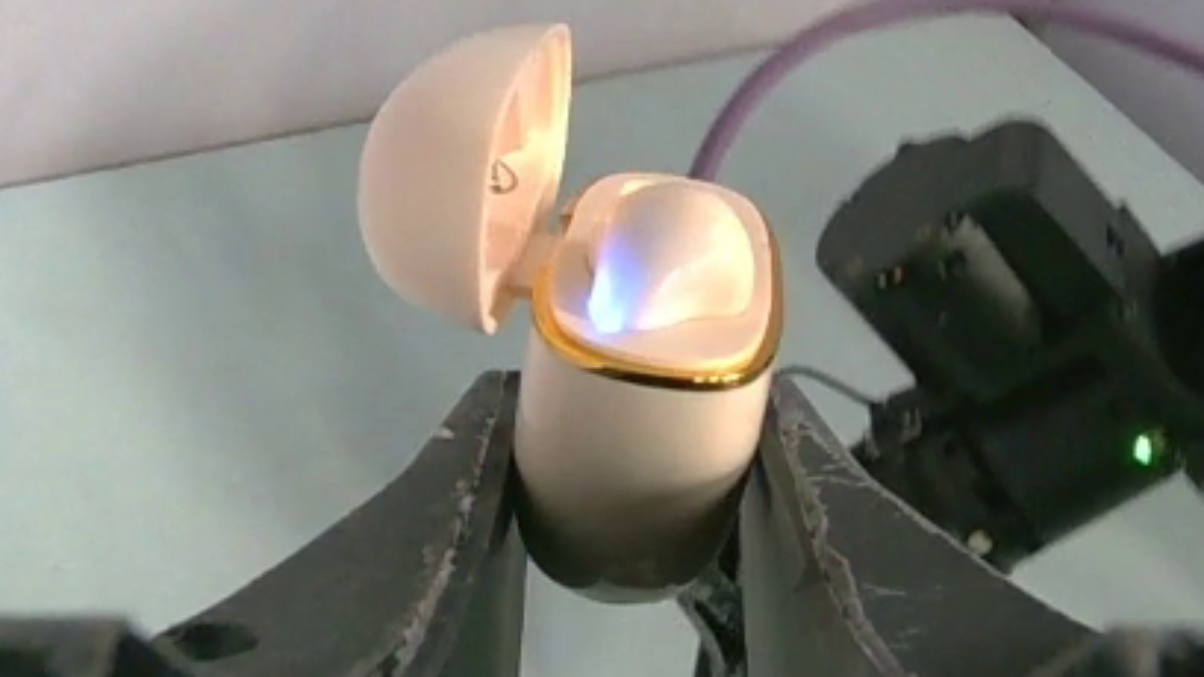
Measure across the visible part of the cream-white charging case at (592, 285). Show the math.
Physical size ≈ 5.2 cm
Endpoints: (460, 41), (726, 532)
Size in the image = √((726 − 460)² + (532 − 41)²) = 558 px
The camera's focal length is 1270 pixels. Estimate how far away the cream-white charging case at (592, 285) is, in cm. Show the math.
Depth = focal length × physical size / size in the image = 1270 × 5.2 / 558 = 11.8 cm
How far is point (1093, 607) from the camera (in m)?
0.627
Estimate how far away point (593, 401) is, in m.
0.107
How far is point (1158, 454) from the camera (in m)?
0.347
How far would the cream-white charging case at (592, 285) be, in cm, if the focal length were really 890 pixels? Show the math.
Depth = focal length × physical size / size in the image = 890 × 5.2 / 558 = 8.3 cm
